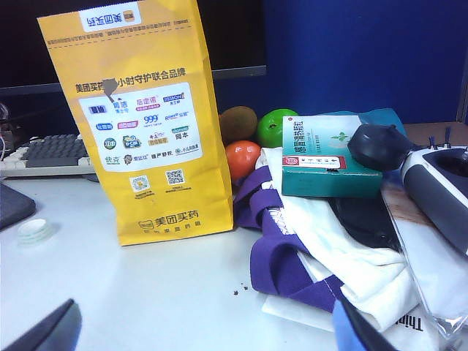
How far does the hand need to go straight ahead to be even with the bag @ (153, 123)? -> 266 millimeters.
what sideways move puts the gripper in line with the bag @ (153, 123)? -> 87 millimeters to the left.
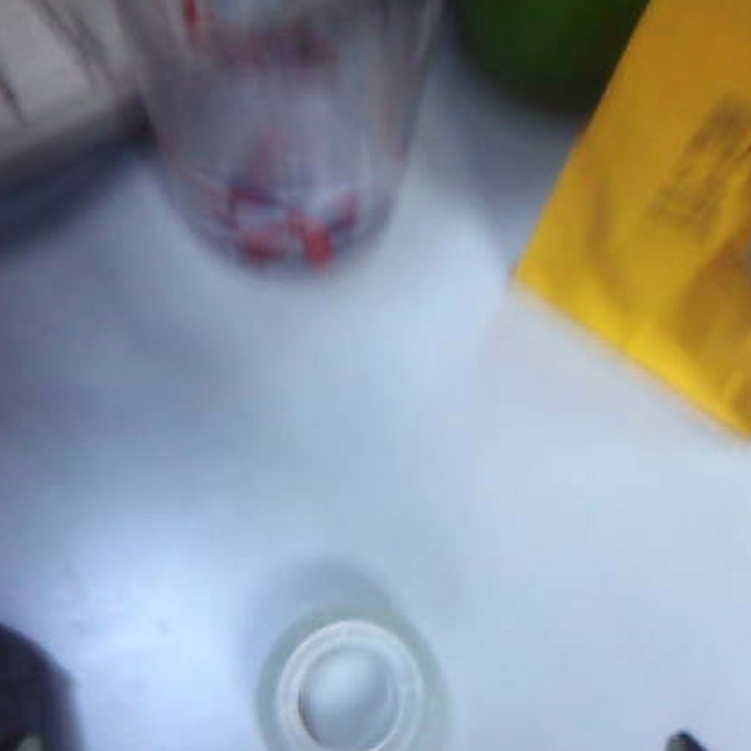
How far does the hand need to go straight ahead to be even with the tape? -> 89 millimeters.
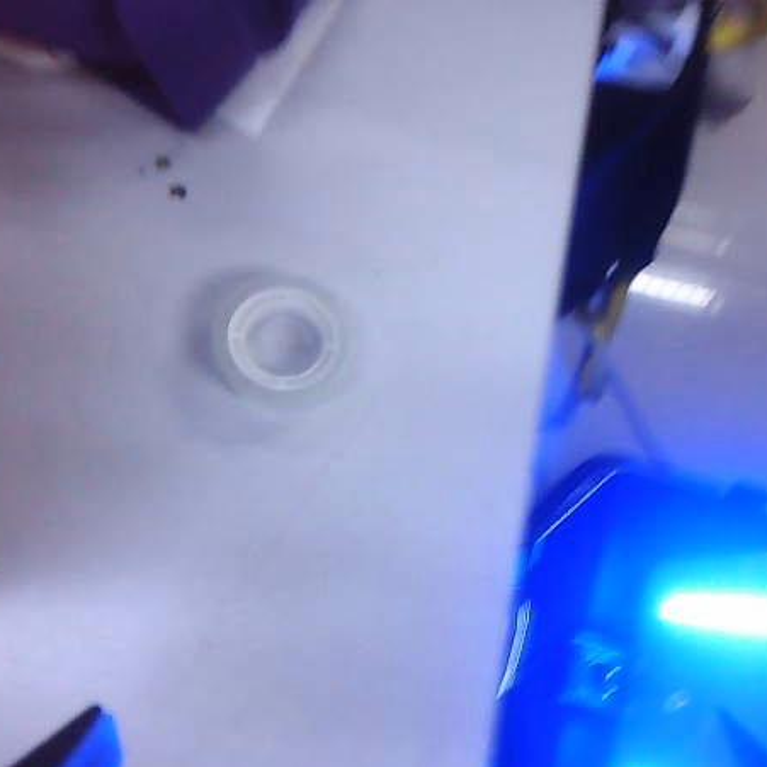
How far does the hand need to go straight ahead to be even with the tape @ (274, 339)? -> 192 millimeters.
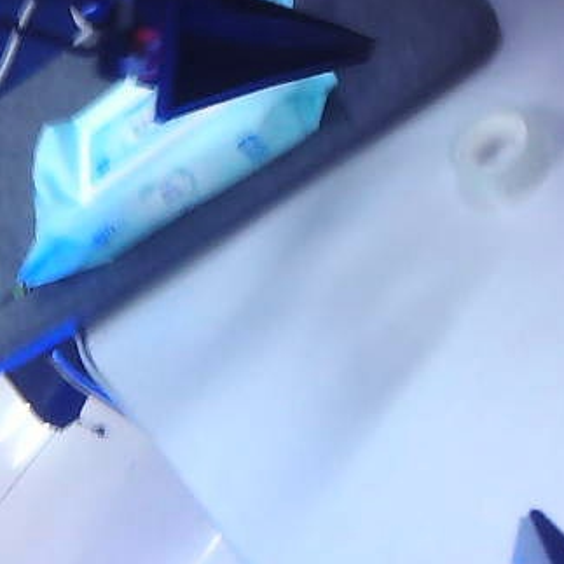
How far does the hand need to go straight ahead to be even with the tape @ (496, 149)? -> 307 millimeters.
